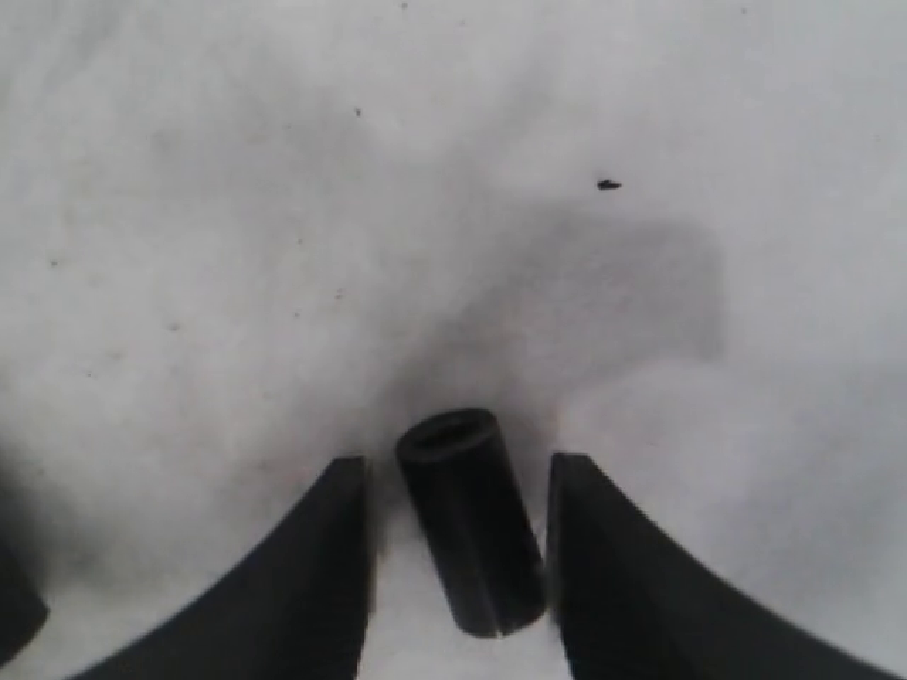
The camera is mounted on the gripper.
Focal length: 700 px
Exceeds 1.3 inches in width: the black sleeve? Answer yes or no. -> No
